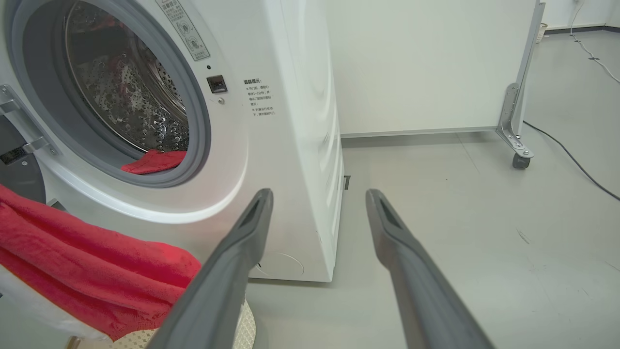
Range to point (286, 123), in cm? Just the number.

29

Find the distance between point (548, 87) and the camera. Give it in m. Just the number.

1.18

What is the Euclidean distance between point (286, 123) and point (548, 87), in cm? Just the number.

166

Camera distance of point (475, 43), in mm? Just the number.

686

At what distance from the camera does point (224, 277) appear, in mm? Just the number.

68

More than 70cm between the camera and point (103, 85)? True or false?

False

